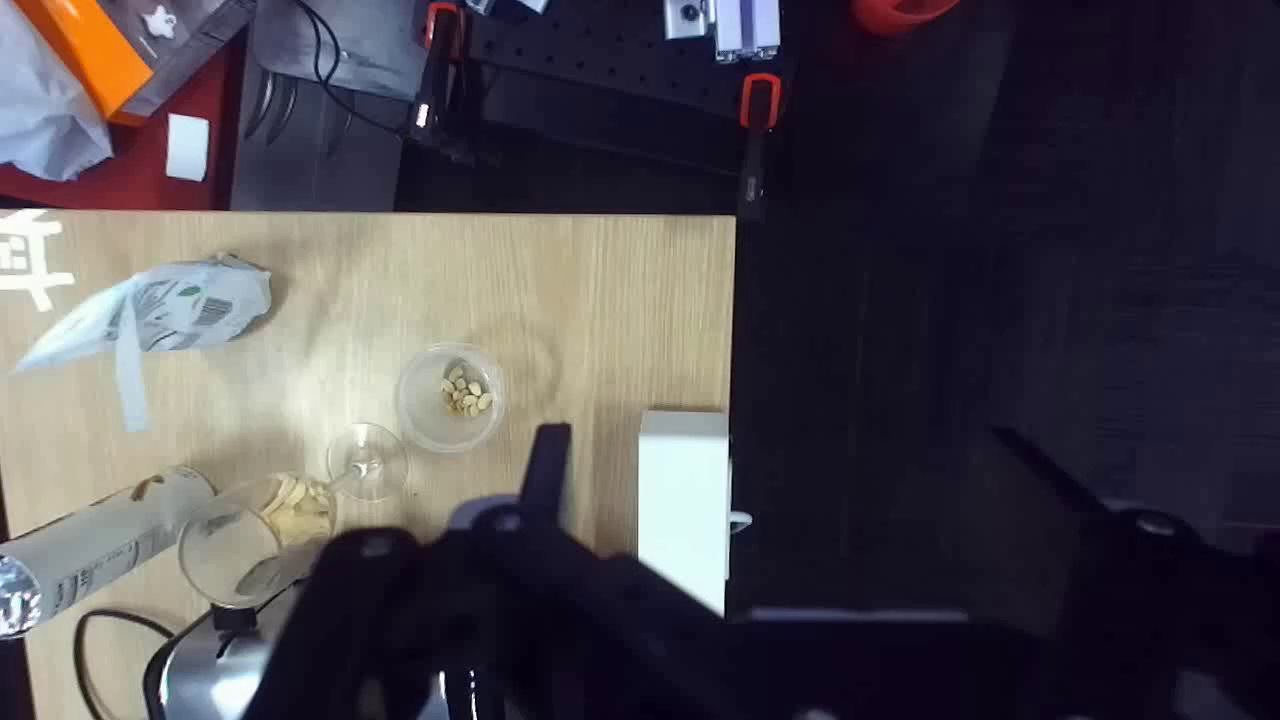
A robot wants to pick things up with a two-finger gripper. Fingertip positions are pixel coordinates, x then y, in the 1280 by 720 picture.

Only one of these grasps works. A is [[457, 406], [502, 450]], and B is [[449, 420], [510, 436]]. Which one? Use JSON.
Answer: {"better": "A", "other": "slips"}

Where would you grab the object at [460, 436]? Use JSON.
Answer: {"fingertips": [[456, 406], [494, 452]]}

